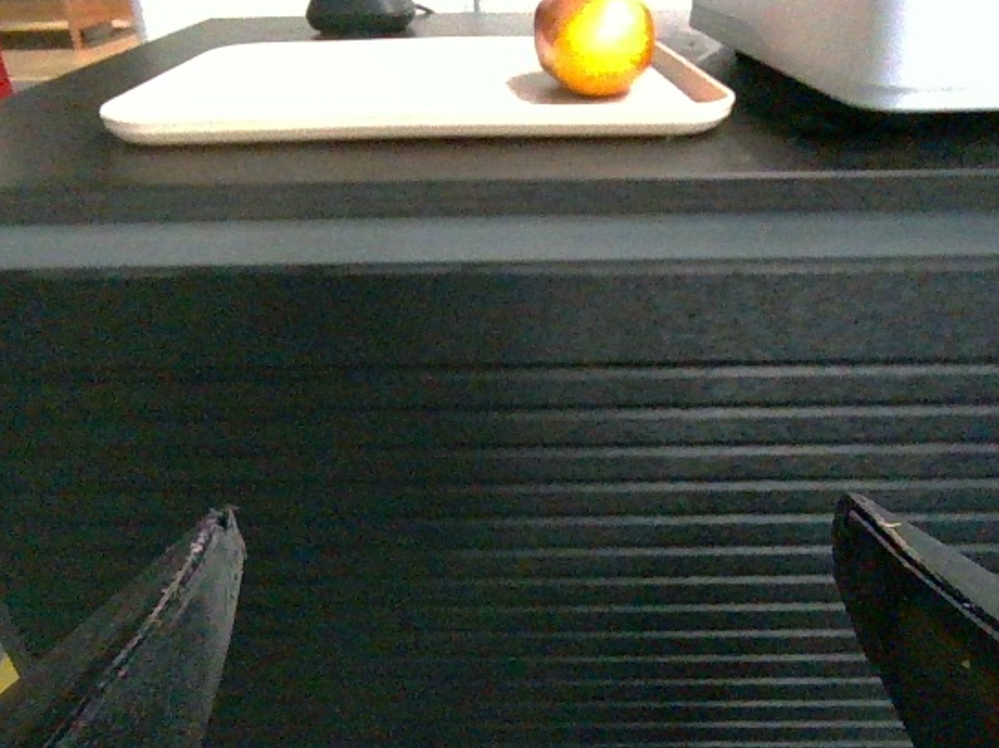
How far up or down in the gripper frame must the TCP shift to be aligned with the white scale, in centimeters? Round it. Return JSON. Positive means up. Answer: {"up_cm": 4}
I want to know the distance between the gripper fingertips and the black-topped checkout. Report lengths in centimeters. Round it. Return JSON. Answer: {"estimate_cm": 24}
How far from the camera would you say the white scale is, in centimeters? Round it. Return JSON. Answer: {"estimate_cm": 29}
